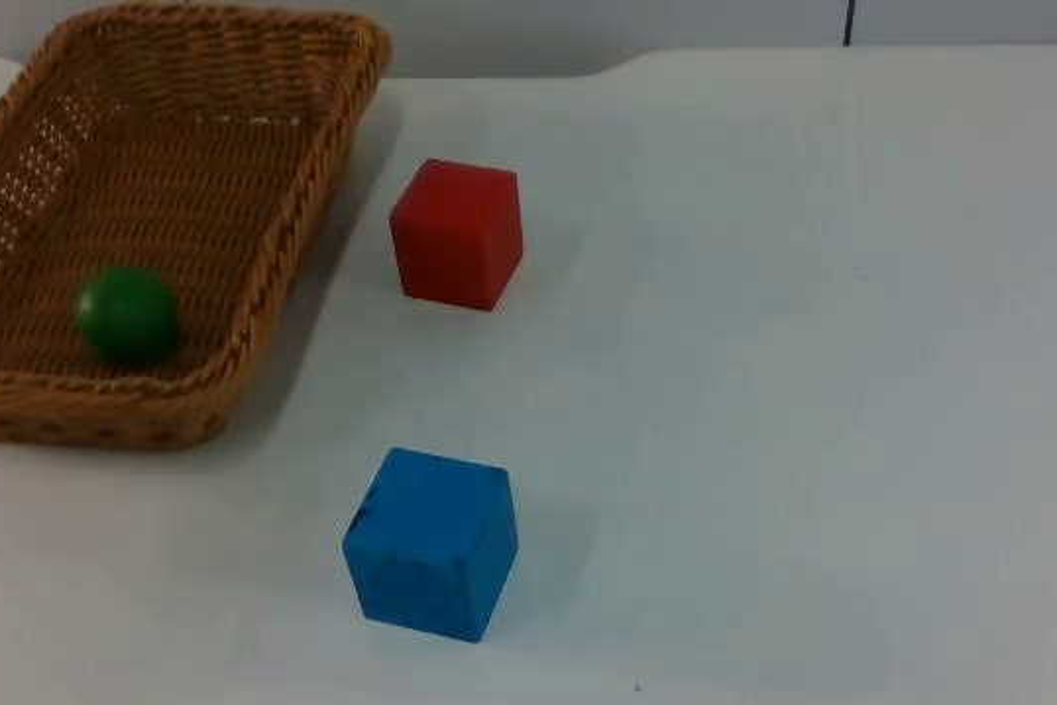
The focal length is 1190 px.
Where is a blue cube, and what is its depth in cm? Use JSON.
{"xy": [431, 544], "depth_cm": 42.7}
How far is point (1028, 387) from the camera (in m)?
0.522
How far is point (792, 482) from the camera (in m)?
0.498
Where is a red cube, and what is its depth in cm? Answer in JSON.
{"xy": [456, 234], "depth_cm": 55.0}
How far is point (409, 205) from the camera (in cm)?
56.1
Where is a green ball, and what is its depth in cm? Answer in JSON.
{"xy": [128, 313], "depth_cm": 53.2}
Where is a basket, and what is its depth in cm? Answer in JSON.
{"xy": [285, 236], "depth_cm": 53.4}
